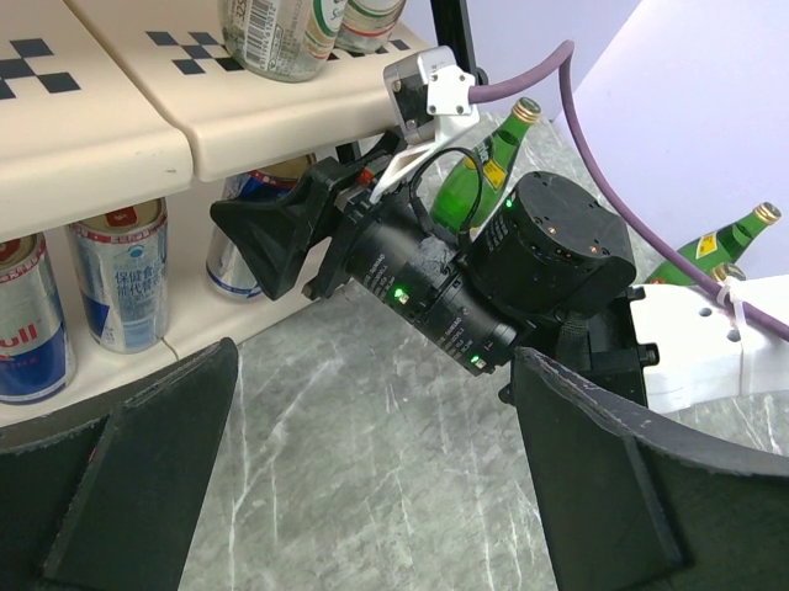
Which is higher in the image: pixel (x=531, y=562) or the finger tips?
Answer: The finger tips.
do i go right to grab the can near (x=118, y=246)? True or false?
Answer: False.
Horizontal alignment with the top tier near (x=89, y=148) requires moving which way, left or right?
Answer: Left.
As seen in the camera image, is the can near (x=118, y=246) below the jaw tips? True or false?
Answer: False.
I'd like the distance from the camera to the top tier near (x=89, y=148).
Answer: 0.187 metres.
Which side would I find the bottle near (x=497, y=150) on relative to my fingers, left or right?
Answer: Right.
